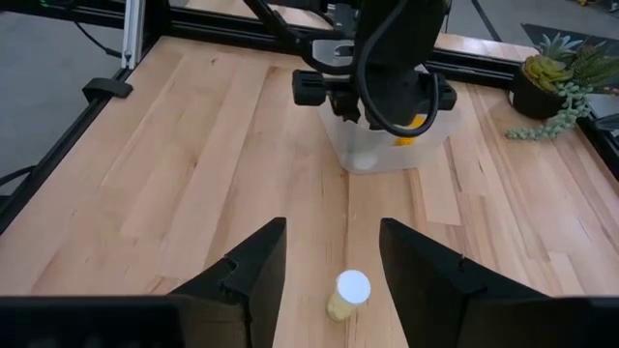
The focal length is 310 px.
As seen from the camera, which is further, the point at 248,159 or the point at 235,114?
the point at 235,114

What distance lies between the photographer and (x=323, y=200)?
0.363m

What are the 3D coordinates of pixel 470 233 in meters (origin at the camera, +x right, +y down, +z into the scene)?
(0.187, 0.066, 0.357)

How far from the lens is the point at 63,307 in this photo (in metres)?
0.034

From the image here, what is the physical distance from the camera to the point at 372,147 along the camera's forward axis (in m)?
0.356

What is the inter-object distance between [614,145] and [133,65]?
73.5 cm

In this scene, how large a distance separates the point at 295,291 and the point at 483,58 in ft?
1.808

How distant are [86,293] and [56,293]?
2.4 centimetres

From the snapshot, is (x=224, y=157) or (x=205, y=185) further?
(x=224, y=157)

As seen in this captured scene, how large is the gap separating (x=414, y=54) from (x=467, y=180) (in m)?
0.227

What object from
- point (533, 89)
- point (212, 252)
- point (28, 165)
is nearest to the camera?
point (212, 252)

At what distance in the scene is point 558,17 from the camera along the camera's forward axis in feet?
9.819

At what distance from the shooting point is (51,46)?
6.101ft

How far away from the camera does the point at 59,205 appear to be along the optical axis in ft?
1.054

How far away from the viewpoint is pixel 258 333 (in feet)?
0.223

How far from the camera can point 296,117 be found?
0.447 metres

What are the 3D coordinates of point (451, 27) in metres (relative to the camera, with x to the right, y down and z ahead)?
(1.212, -1.250, 2.617)
